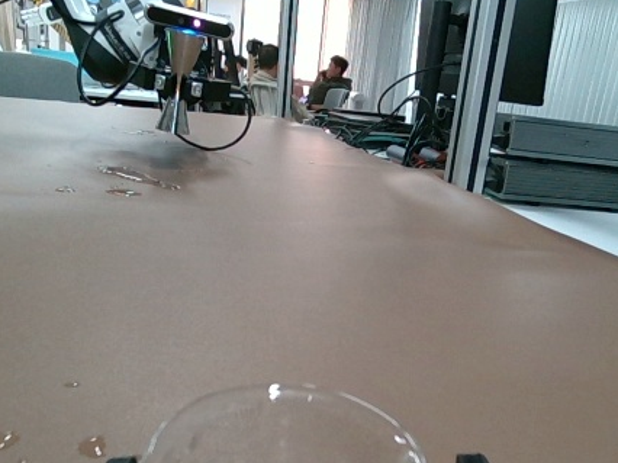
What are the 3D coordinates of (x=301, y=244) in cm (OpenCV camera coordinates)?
(-0.6, 1.1, 44.8)

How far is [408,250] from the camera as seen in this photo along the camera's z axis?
461mm

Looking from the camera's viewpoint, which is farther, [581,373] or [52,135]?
[52,135]

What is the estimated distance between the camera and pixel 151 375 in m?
0.24

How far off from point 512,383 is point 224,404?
0.440 feet

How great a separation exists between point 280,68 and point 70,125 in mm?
855

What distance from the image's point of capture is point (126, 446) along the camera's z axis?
19.2cm

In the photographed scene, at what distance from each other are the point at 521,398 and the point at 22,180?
0.52m

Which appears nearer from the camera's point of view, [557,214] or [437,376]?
[437,376]

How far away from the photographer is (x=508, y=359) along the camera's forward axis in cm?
28.0

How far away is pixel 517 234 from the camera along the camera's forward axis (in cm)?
54.2

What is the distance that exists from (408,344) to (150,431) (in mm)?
140

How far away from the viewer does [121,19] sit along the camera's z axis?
0.74m

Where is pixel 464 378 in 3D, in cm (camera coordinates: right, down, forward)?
(7.3, 6.9, 25.7)

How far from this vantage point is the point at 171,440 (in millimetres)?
194

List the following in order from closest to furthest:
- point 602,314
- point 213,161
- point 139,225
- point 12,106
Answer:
point 602,314 < point 139,225 < point 213,161 < point 12,106

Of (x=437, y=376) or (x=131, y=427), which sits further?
(x=437, y=376)

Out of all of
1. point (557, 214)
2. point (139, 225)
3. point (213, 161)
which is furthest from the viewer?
point (213, 161)

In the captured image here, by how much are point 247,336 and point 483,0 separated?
1.812ft

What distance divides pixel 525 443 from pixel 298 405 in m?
0.09

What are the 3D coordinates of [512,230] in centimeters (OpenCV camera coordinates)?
(20.7, -0.1, 55.9)

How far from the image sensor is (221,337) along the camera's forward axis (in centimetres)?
27.8

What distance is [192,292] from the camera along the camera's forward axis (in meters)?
0.33
